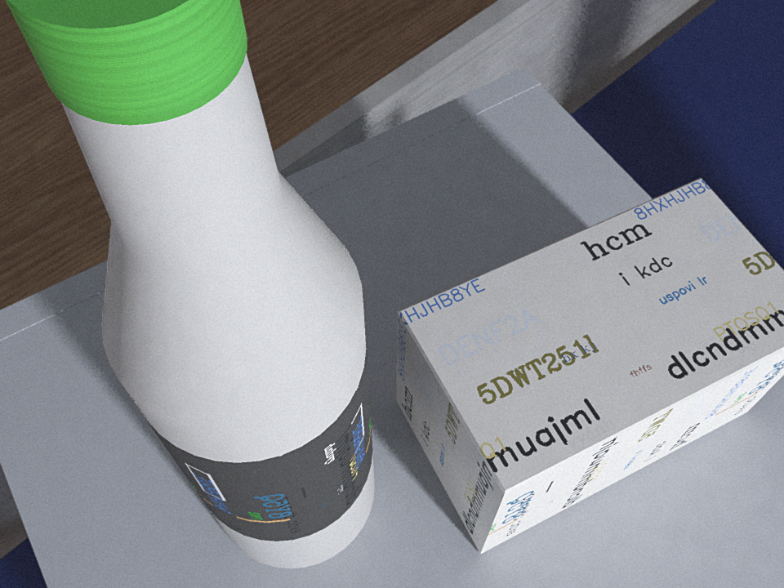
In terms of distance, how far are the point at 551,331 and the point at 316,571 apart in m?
0.122

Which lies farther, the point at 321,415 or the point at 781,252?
the point at 781,252

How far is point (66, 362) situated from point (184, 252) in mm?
218

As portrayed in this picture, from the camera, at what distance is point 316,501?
0.755ft

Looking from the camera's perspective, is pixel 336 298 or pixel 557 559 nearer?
pixel 336 298

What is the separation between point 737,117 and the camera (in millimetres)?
928

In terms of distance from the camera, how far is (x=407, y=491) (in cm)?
30.3

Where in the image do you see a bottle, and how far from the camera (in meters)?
(216, 272), 0.145 meters

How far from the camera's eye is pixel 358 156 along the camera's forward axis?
38.6 centimetres

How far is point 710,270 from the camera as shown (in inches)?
10.48

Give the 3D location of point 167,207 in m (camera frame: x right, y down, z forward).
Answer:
(-0.036, -0.014, 0.129)

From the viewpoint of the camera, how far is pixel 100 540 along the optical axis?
0.294 metres

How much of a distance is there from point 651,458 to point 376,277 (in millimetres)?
135

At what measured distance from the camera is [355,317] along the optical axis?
0.180 m

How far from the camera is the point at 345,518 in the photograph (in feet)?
0.871

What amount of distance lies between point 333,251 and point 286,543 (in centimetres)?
12.4

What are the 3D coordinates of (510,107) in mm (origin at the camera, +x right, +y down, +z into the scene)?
(60, -94, 403)
